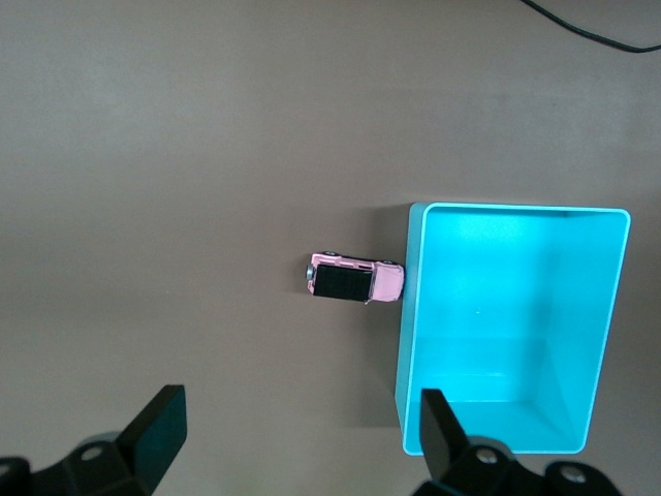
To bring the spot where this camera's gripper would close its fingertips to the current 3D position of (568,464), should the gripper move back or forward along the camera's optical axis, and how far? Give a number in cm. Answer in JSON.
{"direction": "back", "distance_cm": 6.4}

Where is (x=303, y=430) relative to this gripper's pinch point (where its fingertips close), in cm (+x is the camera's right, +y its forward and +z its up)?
(-3.4, 43.6, -21.3)

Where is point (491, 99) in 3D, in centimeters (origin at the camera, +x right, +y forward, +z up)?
(20.4, 51.2, 19.4)

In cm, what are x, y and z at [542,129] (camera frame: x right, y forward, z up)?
(27.8, 52.4, 15.9)

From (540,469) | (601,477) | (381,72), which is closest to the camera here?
(601,477)

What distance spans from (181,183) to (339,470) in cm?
48.8

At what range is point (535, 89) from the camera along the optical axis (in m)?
0.513

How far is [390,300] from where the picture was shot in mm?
537

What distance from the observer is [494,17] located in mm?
491

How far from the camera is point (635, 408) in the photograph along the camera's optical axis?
2.049ft

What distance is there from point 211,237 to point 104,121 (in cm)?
19.1

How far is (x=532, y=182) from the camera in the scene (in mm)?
539

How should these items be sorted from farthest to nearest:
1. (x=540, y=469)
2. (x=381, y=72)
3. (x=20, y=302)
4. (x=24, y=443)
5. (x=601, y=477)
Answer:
1. (x=540, y=469)
2. (x=24, y=443)
3. (x=20, y=302)
4. (x=381, y=72)
5. (x=601, y=477)

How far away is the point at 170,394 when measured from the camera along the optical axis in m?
0.138

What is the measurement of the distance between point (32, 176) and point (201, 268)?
0.238m

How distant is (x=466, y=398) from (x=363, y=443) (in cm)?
17.2

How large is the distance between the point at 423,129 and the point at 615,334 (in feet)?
1.391

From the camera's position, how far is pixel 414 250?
0.488 metres

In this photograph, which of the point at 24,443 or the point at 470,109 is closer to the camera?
the point at 470,109

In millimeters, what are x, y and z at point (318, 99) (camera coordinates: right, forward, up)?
(-18, 500, 188)

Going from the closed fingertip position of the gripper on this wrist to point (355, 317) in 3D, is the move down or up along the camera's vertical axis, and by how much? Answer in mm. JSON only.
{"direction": "down", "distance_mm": 37}

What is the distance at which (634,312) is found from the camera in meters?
0.589

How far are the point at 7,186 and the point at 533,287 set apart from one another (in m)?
0.716

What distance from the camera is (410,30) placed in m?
0.489

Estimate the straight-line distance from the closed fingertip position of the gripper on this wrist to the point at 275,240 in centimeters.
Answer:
38.5

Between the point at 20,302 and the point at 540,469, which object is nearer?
the point at 20,302
